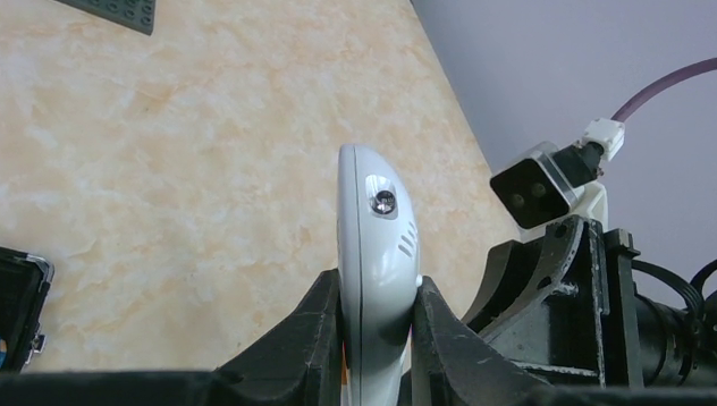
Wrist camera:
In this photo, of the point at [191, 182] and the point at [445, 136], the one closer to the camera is the point at [191, 182].
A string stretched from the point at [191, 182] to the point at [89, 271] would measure 0.129 m.
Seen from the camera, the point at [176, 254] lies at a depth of 0.448 m.
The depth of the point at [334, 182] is 0.606 m.
